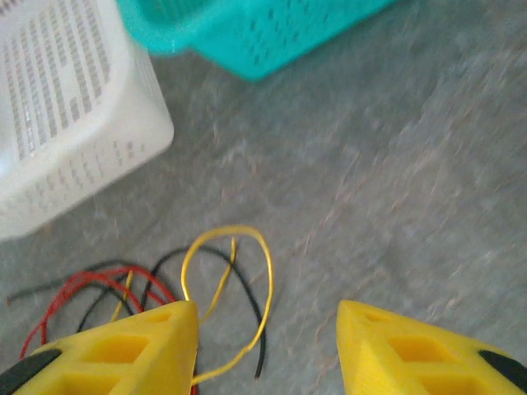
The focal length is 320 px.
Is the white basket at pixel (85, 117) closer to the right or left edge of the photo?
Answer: left
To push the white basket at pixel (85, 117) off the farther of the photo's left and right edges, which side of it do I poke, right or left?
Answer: left
